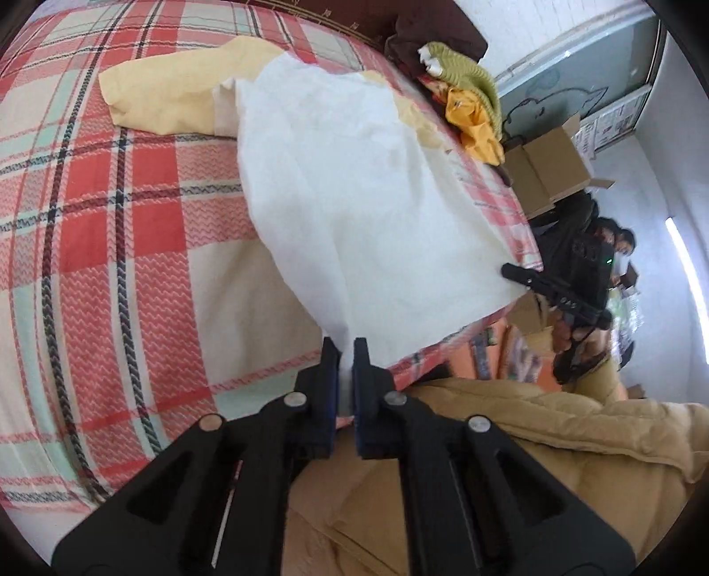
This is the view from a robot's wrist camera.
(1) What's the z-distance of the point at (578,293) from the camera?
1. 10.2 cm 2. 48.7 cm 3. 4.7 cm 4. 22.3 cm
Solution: 4
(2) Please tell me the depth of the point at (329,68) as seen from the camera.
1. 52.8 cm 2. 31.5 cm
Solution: 2
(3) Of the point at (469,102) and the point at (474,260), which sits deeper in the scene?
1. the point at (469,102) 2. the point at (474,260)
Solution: 1
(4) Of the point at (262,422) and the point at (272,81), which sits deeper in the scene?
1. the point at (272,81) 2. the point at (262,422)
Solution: 1
